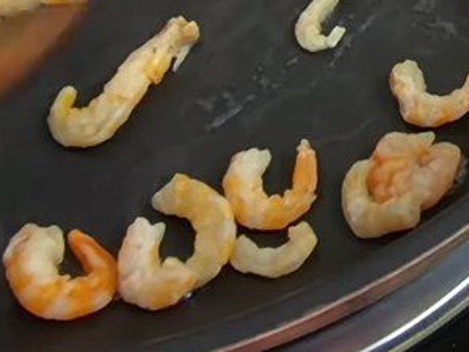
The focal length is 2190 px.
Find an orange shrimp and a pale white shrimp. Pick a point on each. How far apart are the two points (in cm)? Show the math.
Orange shrimp: pixel (49, 277), depth ≈ 52.0 cm
Pale white shrimp: pixel (121, 88), depth ≈ 55.7 cm
Offset in the image plane ≈ 4.5 cm
Depth offset = 55.7 - 52.0 = 3.7 cm
Distance = √(offset in the image plane² + depth offset²) = √(4.5² + 3.7²) = 5.8 cm
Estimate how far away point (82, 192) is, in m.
0.551
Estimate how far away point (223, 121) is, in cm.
55.9
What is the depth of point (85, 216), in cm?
54.7
